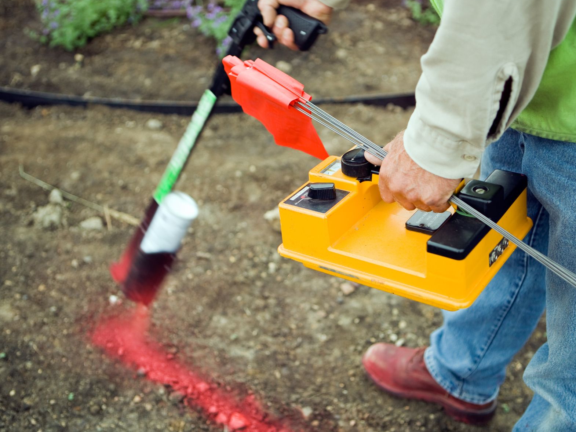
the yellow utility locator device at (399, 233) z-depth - 1.3 m
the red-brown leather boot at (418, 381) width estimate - 0.1 m
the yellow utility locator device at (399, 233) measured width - 0.2 m
